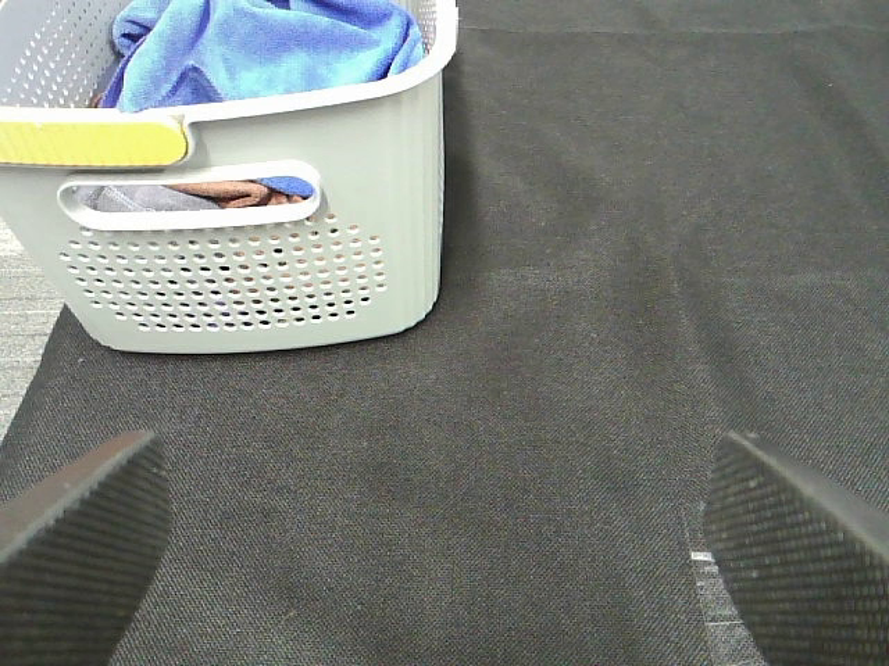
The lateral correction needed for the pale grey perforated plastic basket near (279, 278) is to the left.
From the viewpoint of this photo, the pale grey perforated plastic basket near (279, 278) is thirty-eight centimetres away.
